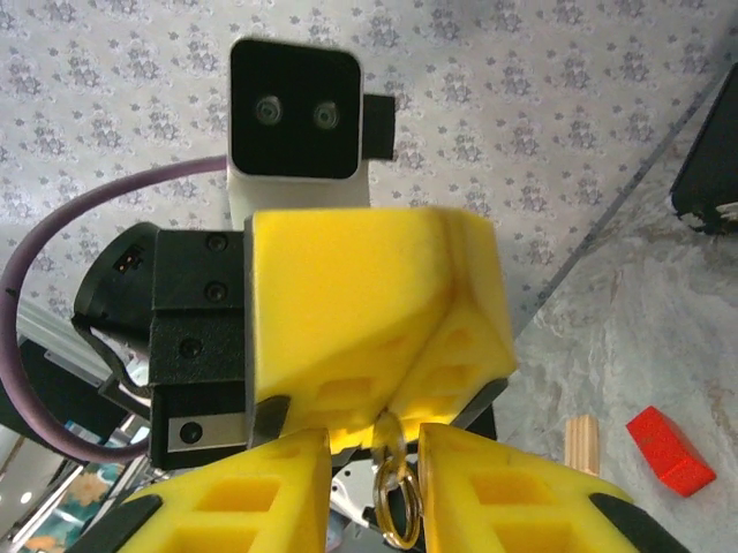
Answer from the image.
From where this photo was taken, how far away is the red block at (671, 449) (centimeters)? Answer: 33.9 centimeters
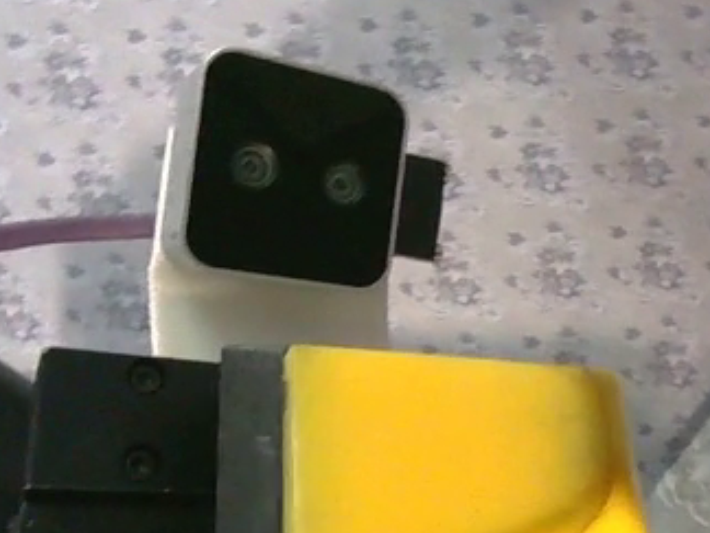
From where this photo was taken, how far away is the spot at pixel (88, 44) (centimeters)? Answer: 68.6 centimeters
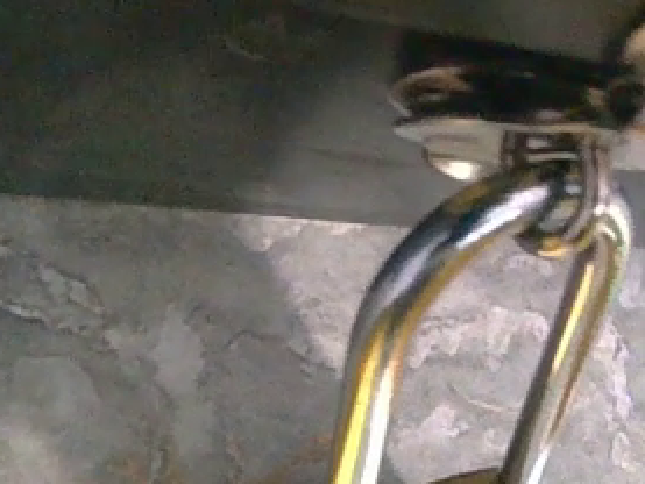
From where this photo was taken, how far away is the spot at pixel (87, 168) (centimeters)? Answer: 8.4 centimeters
